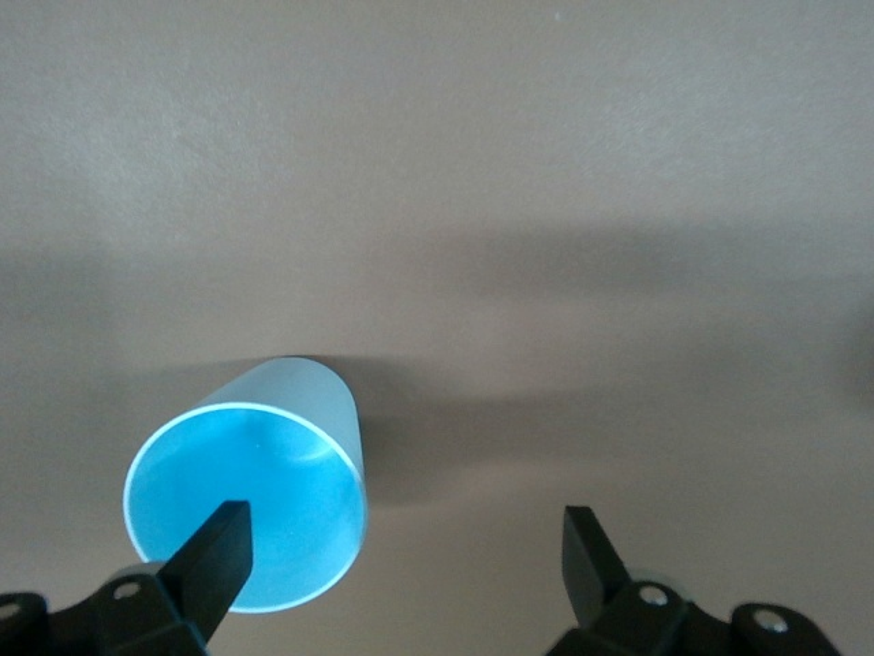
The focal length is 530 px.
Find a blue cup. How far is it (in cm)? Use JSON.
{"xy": [271, 440], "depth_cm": 24.3}
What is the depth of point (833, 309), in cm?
25.4
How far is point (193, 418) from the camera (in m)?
0.189
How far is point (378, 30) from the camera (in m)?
0.211
